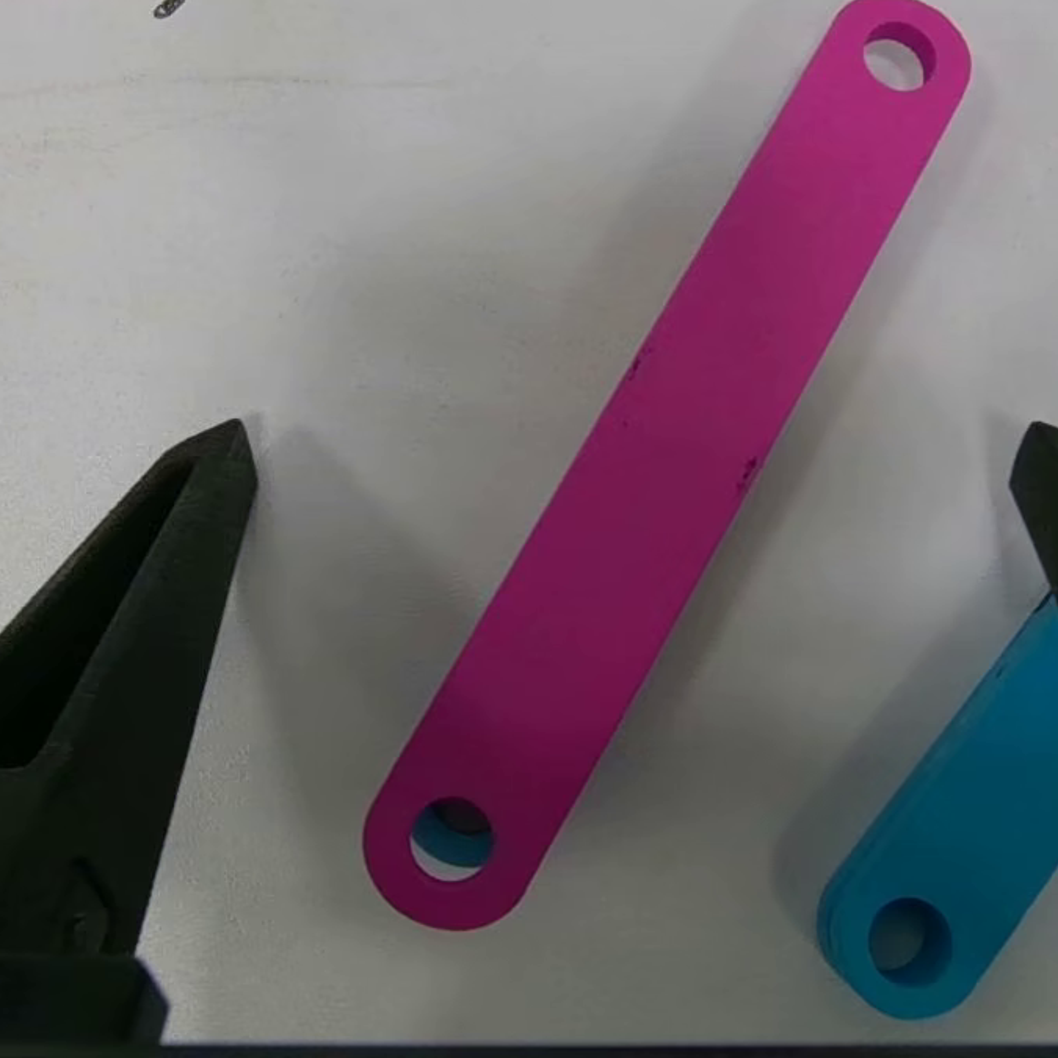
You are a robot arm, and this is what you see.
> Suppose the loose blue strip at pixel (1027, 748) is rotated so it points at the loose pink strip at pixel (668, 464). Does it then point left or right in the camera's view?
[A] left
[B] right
[A]
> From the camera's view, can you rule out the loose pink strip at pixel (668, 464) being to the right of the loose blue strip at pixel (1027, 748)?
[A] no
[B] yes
[B]
